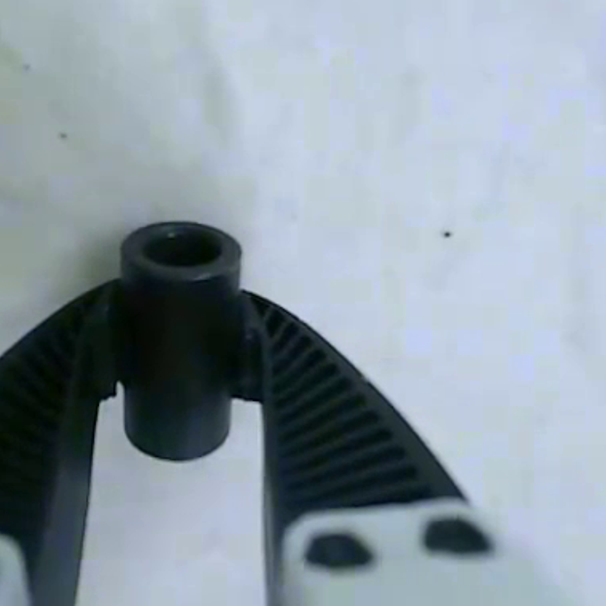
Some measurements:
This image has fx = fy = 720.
Prompt: Wider than 2 inches? I mean the upright black sleeve @ 181,331. Return JSON.
Response: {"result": false}

Prompt: Along its longest axis, how long is the upright black sleeve @ 181,331? [inches] Return JSON.
Response: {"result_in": 1.6}

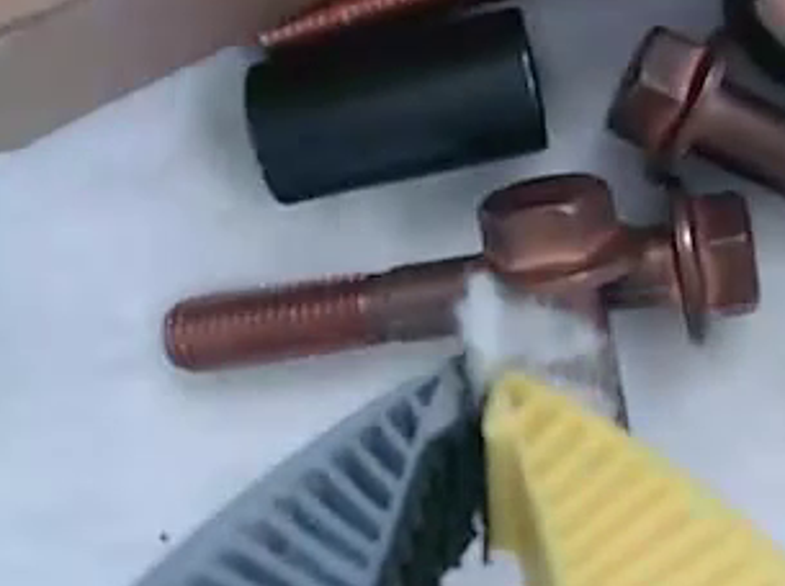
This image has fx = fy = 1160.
Prompt: Wider than 0.4 inches? I mean the sleeve @ 397,101. Return JSON.
Response: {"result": true}

Prompt: Along its longest axis, how long is the sleeve @ 397,101? [inches] Return JSON.
Response: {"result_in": 1.5}

